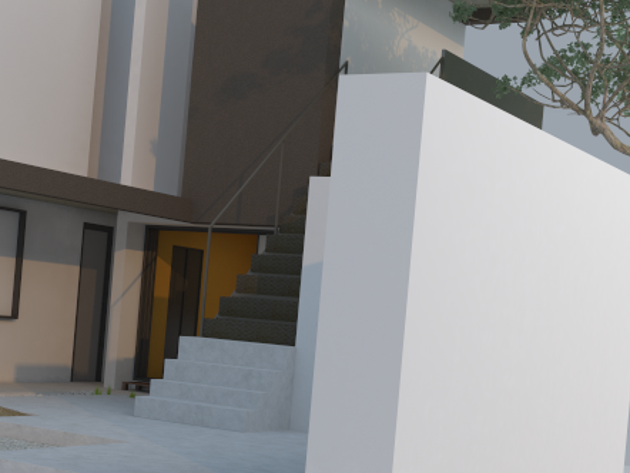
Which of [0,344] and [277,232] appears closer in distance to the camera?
[277,232]

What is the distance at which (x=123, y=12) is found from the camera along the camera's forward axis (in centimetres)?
1658

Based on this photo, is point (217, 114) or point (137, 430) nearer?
point (137, 430)

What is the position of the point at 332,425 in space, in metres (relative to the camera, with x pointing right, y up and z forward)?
(0.09, -0.96, 6.33)

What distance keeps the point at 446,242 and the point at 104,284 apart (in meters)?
10.2

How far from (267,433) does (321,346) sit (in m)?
4.21

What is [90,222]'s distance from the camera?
15.9 meters

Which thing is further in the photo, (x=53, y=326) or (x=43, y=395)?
(x=53, y=326)

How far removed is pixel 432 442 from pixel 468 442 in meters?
0.49

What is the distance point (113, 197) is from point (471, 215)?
6.94 m

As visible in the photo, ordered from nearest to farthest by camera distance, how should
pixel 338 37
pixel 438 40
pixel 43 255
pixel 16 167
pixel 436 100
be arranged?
1. pixel 436 100
2. pixel 16 167
3. pixel 338 37
4. pixel 43 255
5. pixel 438 40

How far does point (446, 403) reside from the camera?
670 cm

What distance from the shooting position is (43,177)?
12.2 metres

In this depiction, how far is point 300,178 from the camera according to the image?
13727 millimetres

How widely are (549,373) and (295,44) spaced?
6732 mm

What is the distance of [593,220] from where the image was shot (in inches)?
345

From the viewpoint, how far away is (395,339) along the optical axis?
6212 mm

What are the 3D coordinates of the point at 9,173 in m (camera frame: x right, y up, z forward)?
(-2.87, 0.60, 11.76)

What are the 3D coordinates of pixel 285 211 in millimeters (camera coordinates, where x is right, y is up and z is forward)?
(-321, 267, 13775)

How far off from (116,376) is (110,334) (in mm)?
527

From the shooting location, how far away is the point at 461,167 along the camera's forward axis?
6.71m

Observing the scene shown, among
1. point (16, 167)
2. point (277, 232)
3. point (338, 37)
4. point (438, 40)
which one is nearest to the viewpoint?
point (16, 167)

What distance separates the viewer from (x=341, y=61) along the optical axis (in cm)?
1402
